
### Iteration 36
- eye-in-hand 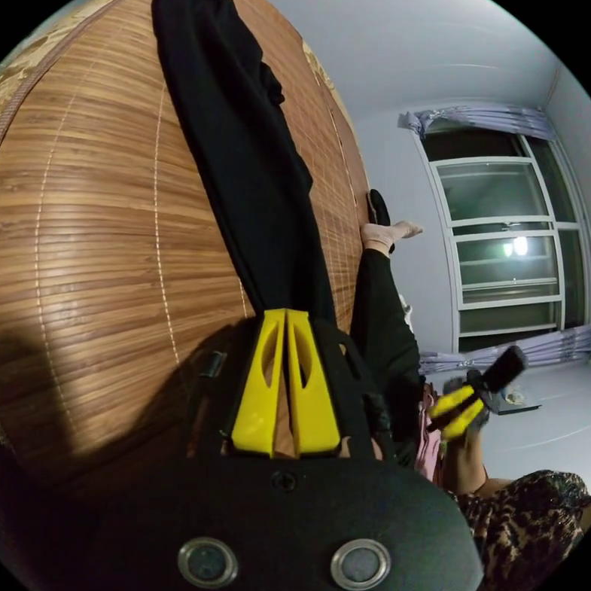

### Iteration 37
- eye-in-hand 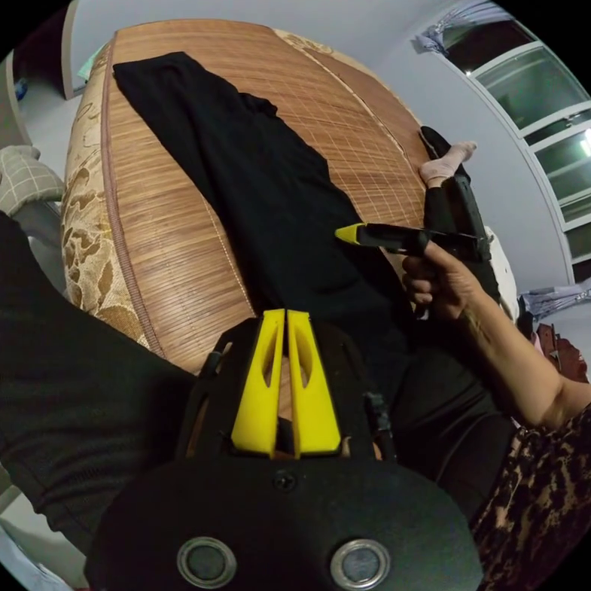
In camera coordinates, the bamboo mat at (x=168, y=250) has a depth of 24.8 centimetres.
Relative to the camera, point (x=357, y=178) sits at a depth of 49.5 centimetres.
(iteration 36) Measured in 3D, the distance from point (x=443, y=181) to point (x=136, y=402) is 326.5 centimetres.
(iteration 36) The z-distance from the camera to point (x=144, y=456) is 9.2 centimetres.
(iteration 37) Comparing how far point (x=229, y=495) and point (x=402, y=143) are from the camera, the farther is point (x=402, y=143).
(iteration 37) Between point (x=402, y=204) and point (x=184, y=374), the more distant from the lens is point (x=402, y=204).
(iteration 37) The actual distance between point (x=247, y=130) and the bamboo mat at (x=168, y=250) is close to 28.0 centimetres.
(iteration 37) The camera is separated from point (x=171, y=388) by 20.1 centimetres.
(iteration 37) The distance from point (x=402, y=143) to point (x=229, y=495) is 114.8 centimetres.
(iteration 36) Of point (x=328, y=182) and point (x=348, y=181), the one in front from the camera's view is point (x=328, y=182).
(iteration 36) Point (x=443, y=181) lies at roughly 215.7 centimetres from the camera.
